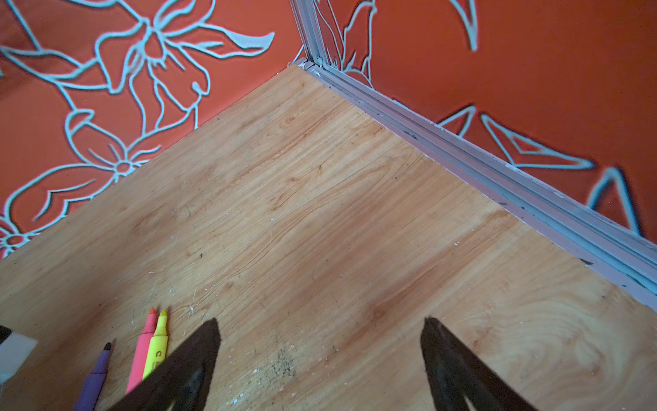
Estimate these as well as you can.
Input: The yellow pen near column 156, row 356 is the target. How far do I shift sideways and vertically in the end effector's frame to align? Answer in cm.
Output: Left 15.9 cm, down 14.2 cm
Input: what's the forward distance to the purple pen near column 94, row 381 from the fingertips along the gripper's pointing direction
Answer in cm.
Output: ~7.1 cm
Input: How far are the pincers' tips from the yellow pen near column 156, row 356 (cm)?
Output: ~22.6 cm
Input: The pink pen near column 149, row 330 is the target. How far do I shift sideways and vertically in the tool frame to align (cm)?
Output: Left 18.0 cm, down 13.9 cm
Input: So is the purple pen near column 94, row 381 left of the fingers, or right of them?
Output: Left
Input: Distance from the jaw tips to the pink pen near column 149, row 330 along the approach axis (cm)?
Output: ~9.9 cm
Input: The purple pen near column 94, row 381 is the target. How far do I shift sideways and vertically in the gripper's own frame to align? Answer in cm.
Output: Left 22.9 cm, down 17.4 cm
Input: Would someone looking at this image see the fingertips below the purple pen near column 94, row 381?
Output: No
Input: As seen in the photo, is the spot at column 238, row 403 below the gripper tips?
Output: Yes
